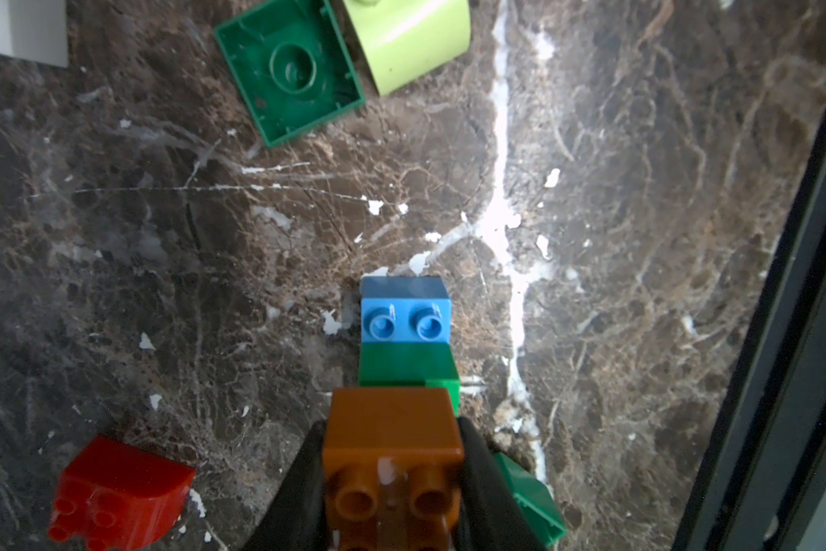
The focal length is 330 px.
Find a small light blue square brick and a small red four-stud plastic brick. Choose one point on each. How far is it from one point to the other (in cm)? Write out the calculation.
Small light blue square brick: at (407, 305), depth ~ 11.7 cm
Small red four-stud plastic brick: at (122, 490), depth ~ 14.1 cm
Difference across the image ~ 14.2 cm
Depth difference = 14.1 - 11.7 = 2.4 cm
Distance = sqrt(difference across the image**2 + depth difference**2) = sqrt(14.2**2 + 2.4**2) = 14.4 cm
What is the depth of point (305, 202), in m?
0.126
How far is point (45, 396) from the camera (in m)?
0.150
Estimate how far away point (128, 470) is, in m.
0.149
